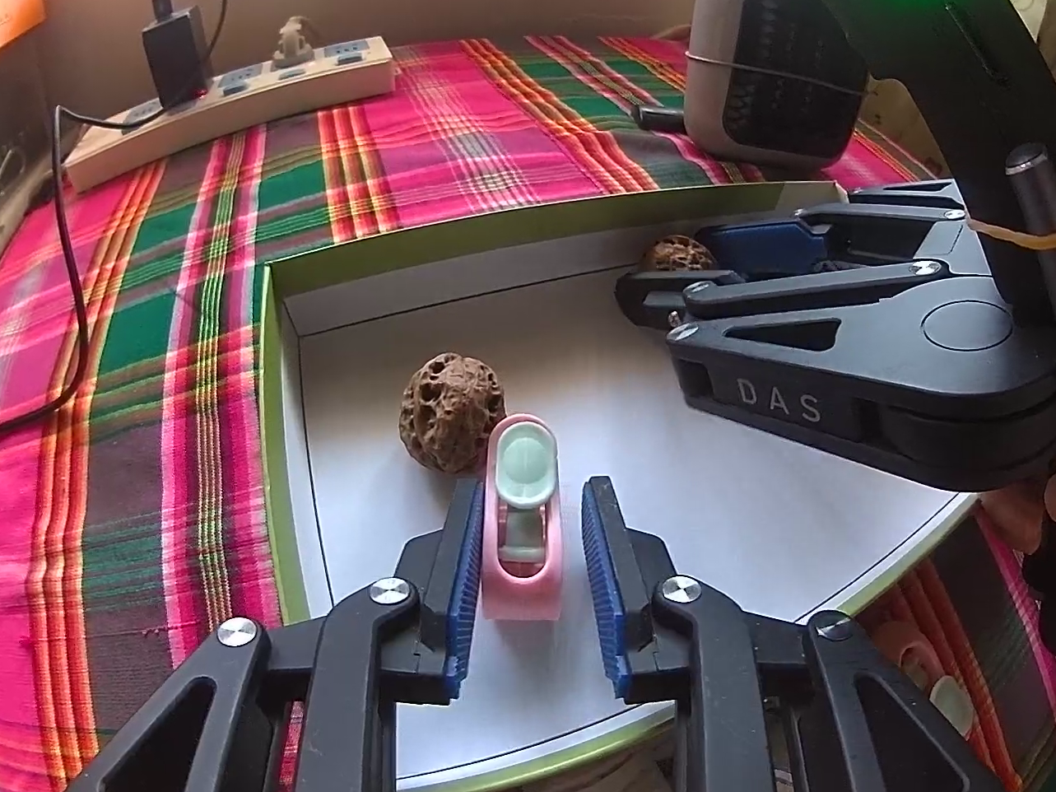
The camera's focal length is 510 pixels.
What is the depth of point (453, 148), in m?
0.25
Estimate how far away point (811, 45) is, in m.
0.20
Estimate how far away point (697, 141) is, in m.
0.26
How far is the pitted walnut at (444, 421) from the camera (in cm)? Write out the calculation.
Physical size ≈ 3.0 cm
Edge pixels: (422, 463), (477, 360)
Apparent size = √((477 - 422)² + (463 - 360)²) = 117 px
Depth = focal length × physical size / apparent size = 510 × 3.0 / 117 = 13.1 cm
